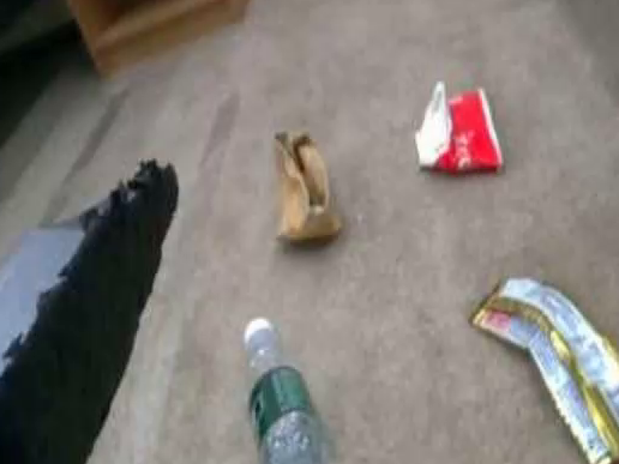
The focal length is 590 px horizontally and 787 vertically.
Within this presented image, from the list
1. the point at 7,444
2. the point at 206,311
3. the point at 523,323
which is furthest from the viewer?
the point at 206,311

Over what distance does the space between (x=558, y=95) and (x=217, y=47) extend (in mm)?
865

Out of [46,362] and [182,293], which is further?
[182,293]

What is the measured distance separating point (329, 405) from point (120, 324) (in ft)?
1.691

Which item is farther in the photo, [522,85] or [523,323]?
[522,85]

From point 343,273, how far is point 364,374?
13.2 cm

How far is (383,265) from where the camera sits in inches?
27.50

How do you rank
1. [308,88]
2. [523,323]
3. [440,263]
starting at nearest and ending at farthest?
[523,323], [440,263], [308,88]

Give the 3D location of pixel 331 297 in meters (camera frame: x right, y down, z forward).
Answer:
(0.029, 0.058, 0.701)

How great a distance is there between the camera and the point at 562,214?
63.6cm

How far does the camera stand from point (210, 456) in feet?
2.036

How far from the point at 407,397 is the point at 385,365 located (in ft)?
0.143

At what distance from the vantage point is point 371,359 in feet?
2.023

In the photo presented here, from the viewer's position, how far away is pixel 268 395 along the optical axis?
55.1 centimetres

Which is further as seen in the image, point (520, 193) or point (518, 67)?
point (518, 67)

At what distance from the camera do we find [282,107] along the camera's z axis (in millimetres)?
1071

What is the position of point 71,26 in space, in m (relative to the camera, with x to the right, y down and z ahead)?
(-0.751, -0.493, 1.910)

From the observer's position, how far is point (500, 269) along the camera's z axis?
2.041 feet

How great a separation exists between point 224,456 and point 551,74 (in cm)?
59.0

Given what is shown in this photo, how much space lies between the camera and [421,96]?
2.988ft

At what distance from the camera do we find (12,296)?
87 millimetres

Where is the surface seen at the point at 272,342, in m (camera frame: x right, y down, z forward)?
(-0.038, 0.090, 0.654)

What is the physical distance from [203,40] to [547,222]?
3.474 ft
